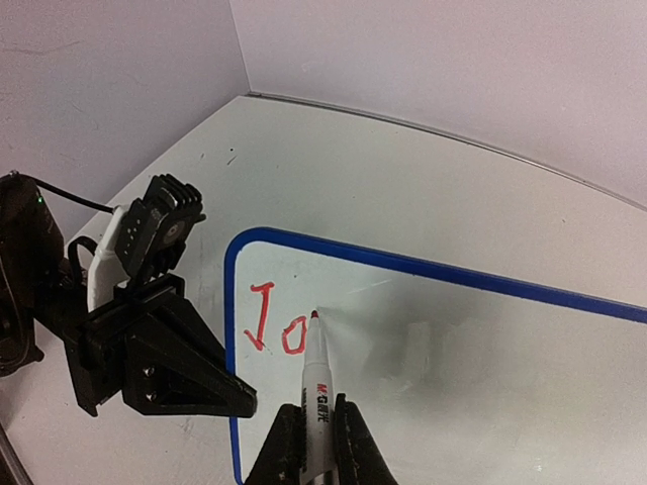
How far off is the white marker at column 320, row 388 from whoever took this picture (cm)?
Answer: 9.1 cm.
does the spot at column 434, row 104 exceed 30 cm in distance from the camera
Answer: Yes.
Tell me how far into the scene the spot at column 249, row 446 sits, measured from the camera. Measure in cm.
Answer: 19.1 cm.
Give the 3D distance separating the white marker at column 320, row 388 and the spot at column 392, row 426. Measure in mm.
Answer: 84 mm.
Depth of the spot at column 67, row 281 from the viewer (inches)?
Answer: 7.3 in.
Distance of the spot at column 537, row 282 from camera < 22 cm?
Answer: No.
